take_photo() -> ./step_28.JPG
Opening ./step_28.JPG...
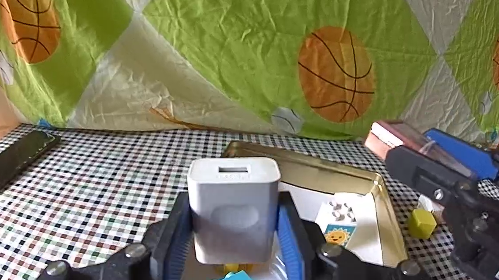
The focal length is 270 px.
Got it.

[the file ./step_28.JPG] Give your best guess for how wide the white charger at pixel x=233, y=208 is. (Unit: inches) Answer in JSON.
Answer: {"value_in": 1.4}
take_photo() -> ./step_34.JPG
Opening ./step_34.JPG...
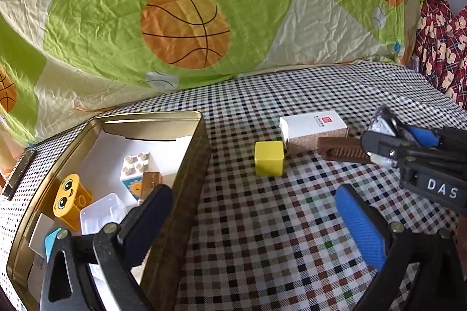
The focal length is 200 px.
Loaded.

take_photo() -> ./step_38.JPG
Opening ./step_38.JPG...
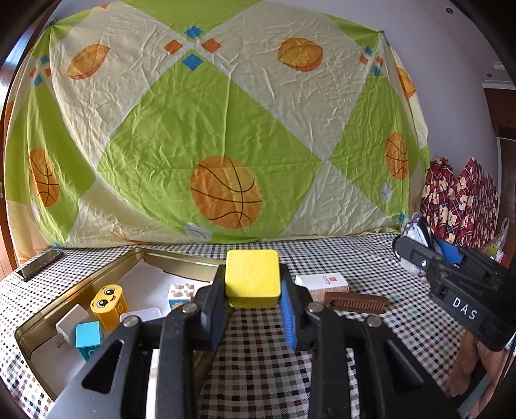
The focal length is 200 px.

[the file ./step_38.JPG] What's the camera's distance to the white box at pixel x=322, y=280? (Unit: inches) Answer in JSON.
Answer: {"value_in": 11.0}
